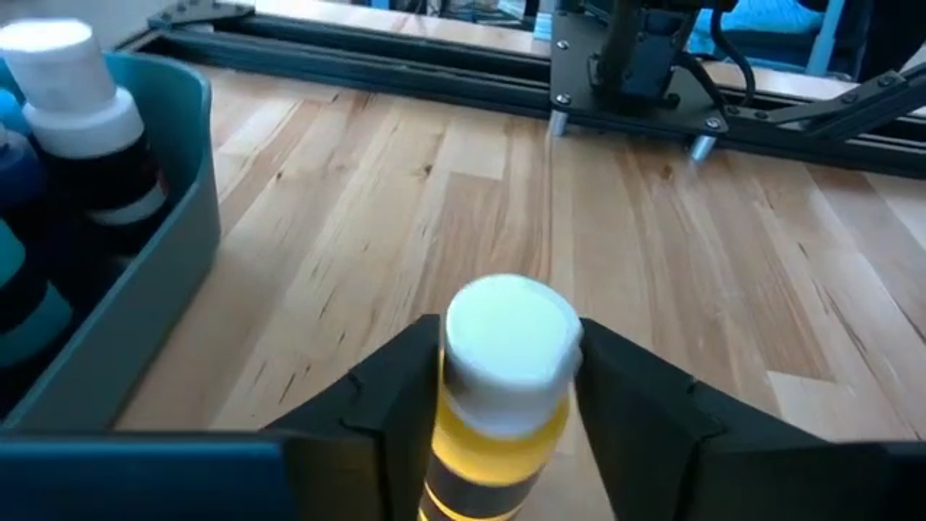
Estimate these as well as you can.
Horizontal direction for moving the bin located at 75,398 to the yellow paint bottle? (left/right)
Right.
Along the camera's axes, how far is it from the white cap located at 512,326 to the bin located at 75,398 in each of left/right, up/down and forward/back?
Left by 4.9 in, down by 1.1 in and forward by 2.0 in.
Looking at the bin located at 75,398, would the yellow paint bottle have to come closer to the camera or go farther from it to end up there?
Farther.
